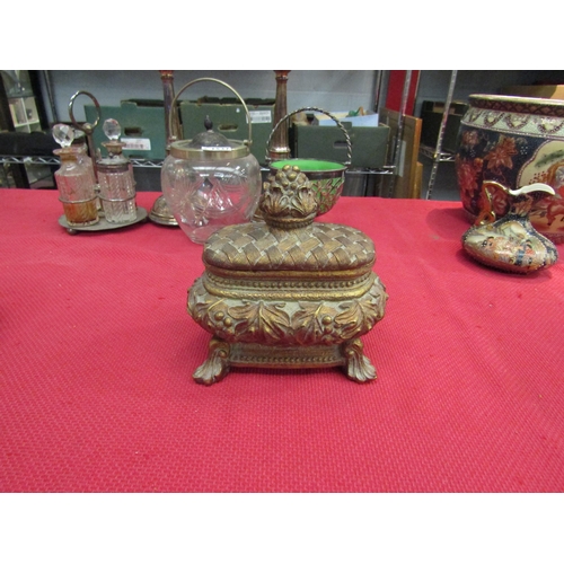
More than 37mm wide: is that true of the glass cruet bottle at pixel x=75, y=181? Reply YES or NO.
YES.
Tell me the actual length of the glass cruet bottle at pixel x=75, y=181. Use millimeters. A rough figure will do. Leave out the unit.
141
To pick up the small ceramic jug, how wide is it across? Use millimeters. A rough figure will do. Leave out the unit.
112
